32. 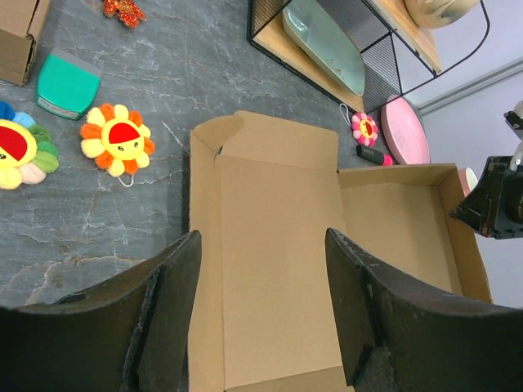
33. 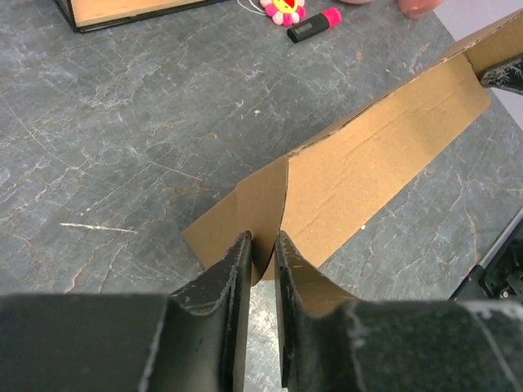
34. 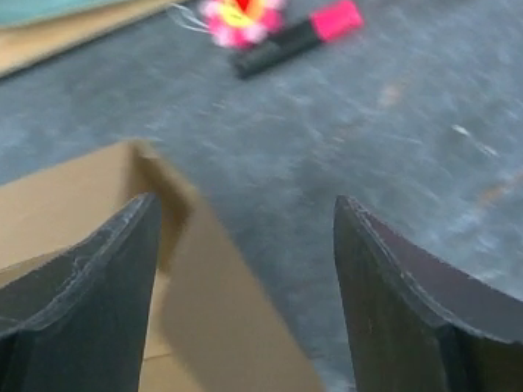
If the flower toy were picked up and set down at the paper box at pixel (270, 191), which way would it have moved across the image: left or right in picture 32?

Right

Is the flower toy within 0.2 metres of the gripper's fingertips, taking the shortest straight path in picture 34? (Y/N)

N

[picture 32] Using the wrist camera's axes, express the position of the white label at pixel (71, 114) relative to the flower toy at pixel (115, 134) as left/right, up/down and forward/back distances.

0.034 metres to the left, 0.015 metres up, 0.011 metres back

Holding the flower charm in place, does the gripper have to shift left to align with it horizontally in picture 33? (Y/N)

N

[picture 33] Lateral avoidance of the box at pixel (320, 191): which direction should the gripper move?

Left

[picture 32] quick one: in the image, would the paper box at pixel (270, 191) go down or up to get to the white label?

Up

